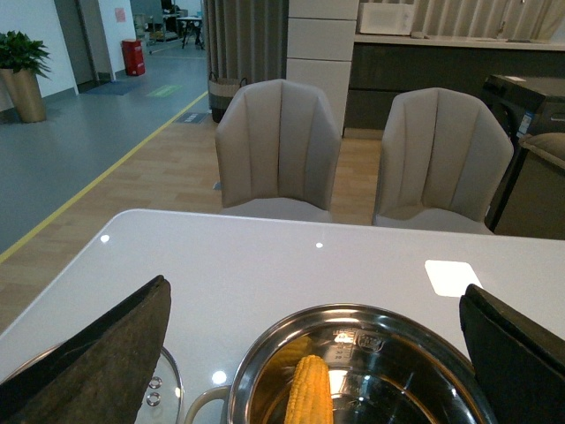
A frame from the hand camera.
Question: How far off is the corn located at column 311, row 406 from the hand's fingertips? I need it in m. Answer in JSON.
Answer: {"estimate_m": 0.246}

